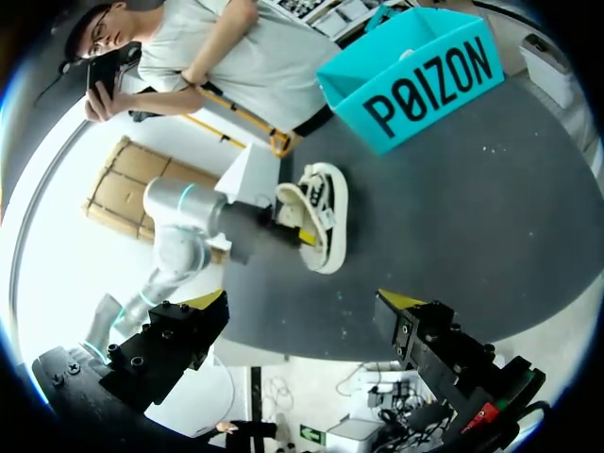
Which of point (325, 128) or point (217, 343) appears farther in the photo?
point (217, 343)

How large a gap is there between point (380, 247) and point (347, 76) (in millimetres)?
490

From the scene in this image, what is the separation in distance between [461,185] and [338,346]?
13.64 inches

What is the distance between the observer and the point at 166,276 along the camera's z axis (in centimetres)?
34.6

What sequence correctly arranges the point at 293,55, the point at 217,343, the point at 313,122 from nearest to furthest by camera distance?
the point at 293,55, the point at 313,122, the point at 217,343

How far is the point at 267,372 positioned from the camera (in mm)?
1389

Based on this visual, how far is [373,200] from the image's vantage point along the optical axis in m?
0.37

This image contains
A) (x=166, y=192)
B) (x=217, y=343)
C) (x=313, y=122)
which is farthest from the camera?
(x=217, y=343)

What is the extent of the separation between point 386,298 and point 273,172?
2.250 ft

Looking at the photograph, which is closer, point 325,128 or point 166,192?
point 166,192

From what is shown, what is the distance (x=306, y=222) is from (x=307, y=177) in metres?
0.10

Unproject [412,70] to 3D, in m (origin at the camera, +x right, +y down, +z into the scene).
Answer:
(0.185, -0.254, 0.218)

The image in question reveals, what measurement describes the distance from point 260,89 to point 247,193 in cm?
34.7

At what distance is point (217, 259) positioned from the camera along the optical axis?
1.50 m

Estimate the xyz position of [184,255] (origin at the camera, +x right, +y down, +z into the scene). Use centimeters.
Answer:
(-23.7, 6.5, 35.3)

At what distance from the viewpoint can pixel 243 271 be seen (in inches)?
26.67

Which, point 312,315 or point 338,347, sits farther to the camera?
point 312,315

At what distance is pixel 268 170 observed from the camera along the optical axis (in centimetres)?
70.6

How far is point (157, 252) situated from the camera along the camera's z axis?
1.108 ft

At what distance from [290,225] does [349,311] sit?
0.700ft

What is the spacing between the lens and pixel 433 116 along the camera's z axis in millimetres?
288

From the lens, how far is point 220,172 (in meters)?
1.92

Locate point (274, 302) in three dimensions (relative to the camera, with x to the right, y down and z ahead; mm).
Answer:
(-71, 206, 488)
